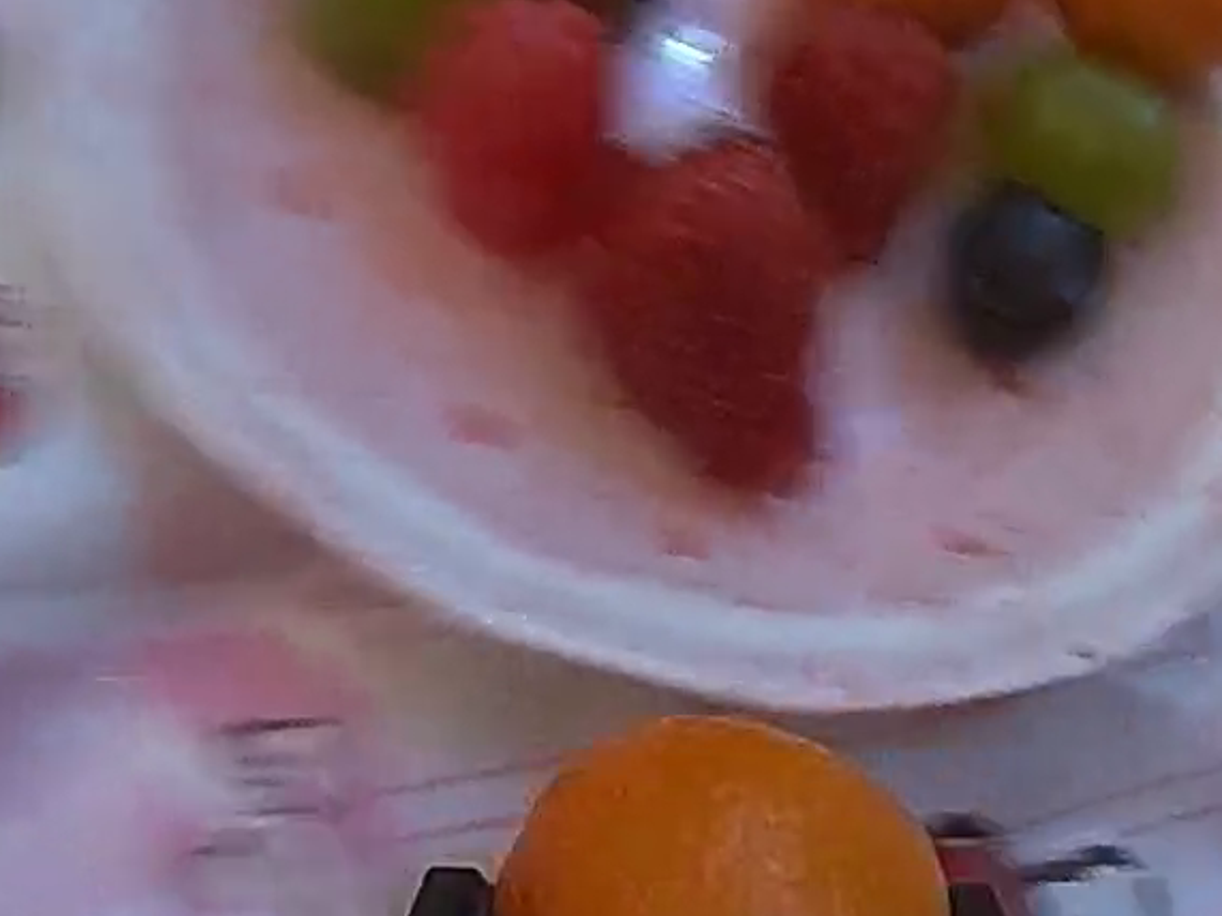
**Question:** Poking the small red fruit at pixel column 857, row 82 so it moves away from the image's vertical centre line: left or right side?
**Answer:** left

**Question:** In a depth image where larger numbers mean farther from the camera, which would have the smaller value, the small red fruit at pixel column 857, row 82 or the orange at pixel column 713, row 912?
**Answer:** the orange

